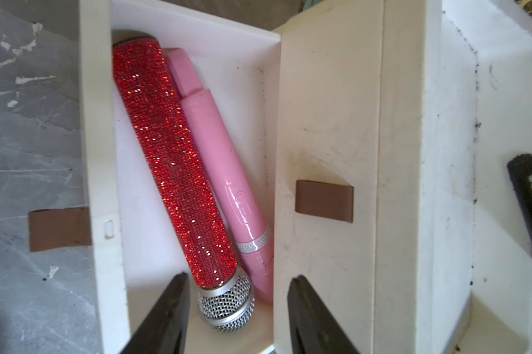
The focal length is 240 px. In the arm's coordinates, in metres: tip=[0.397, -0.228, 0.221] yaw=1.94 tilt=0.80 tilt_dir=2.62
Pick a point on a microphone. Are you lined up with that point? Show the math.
Microphone: pixel (143, 80)
Where the gripper would land if it went straight down: (137, 219)
Gap right in the image ≈ -0.004 m
Gap up in the image ≈ 0.097 m
Image right, in the arm's axes = (cos(yaw), sin(yaw)) = (cos(1.94), sin(1.94)) = (-0.361, 0.933)
Image up, in the arm's axes = (-sin(yaw), cos(yaw)) = (-0.933, -0.361)
Move = gap right × image right + gap up × image up = -0.004 × (-0.361, 0.933) + 0.097 × (-0.933, -0.361) = (-0.089, -0.039) m
Goal = tip + move = (0.397, -0.228) + (-0.089, -0.039) = (0.308, -0.267) m
Length of the move = √((-0.089)² + (-0.039)²) = 0.097 m
Lined up (within 0.02 m)? 0.097 ≥ 0.02, so no
